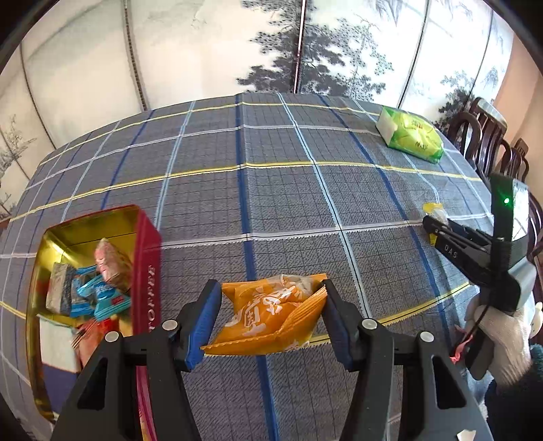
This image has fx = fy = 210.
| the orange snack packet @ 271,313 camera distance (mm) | 90 |
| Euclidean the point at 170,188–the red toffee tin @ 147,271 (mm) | 131 |
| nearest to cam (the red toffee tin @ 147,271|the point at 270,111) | red toffee tin @ 147,271 |
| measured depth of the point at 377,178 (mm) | 273 |
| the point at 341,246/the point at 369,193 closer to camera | point at 341,246 |
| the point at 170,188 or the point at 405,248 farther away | point at 170,188 |
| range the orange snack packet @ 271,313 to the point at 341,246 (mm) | 146 |
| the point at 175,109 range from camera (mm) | 389 |
